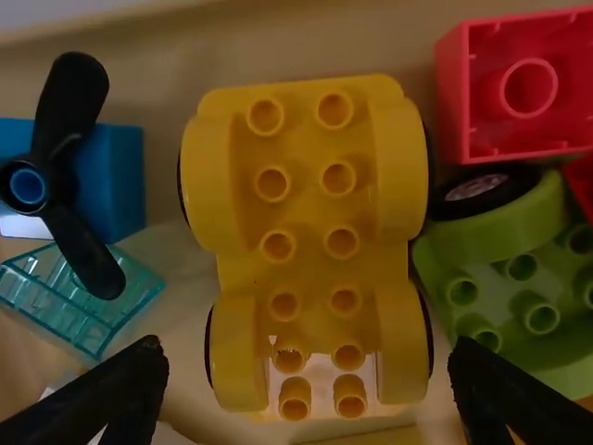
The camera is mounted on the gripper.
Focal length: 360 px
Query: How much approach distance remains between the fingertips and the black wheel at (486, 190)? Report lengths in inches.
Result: That'd be 0.6 inches.
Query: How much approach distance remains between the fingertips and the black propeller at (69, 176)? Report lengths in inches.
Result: That'd be 0.8 inches.
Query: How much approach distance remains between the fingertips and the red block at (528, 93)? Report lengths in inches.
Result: That'd be 1.0 inches.
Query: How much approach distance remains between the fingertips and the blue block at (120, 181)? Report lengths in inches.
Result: That'd be 1.0 inches.
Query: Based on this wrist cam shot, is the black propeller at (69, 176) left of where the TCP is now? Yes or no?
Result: yes
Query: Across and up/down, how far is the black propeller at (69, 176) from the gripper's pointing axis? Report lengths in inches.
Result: It's 2.4 inches left and 1.7 inches up in the gripper's frame.
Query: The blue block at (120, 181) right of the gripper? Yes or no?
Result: no
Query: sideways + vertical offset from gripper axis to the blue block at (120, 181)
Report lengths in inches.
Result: The sideways and vertical offset from the gripper's axis to the blue block at (120, 181) is 2.0 inches left and 1.6 inches up.
